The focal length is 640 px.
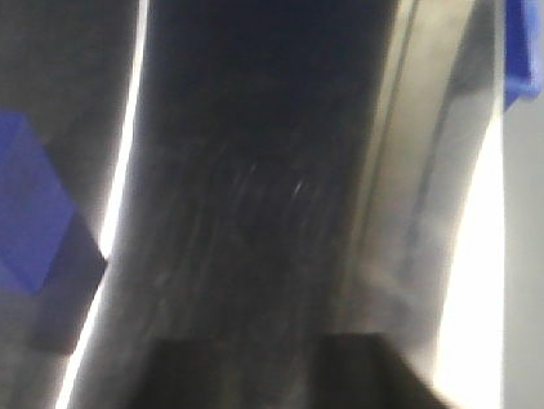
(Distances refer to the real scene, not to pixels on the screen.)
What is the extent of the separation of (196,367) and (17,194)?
0.522 feet

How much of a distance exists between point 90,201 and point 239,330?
3.50 inches

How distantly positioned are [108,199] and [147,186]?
0.018m

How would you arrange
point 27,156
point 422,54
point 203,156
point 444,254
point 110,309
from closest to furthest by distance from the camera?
point 27,156
point 110,309
point 444,254
point 203,156
point 422,54

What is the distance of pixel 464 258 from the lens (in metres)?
0.276

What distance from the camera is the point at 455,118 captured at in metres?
0.313

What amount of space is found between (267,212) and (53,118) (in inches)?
4.51

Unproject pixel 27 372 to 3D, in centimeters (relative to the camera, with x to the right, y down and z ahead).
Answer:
(-9.2, 6.3, 24.1)

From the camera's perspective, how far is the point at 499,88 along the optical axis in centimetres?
32.9

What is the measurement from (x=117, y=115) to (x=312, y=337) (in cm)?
14.3

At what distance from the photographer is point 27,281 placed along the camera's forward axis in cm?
25.2

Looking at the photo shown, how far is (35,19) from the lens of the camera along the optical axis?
34.0 cm

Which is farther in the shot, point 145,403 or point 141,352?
point 141,352

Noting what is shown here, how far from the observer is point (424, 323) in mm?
260

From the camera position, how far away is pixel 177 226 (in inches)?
10.90

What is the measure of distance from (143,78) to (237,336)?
0.145 meters

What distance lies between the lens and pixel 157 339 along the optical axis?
24.9cm

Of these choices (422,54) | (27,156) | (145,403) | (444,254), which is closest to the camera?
(145,403)

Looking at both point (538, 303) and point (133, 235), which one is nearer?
point (133, 235)

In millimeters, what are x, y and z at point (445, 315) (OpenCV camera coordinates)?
(71, 46, 263)

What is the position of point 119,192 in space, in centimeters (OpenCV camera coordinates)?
(-6.8, -0.5, 28.5)

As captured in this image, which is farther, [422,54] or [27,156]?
[422,54]

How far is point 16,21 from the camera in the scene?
1.110ft
